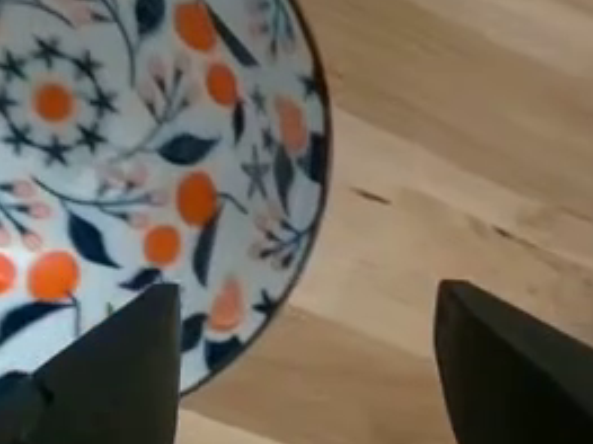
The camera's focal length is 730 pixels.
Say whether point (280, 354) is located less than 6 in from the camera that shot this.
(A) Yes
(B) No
(B)

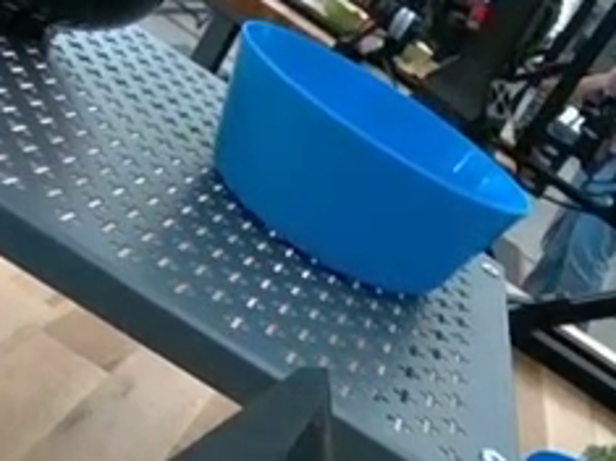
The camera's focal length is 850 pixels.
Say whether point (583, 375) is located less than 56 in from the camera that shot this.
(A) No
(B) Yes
(B)

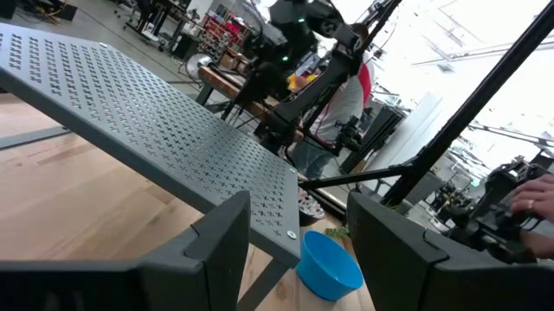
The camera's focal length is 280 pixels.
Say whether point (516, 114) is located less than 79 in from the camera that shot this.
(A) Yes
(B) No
(B)

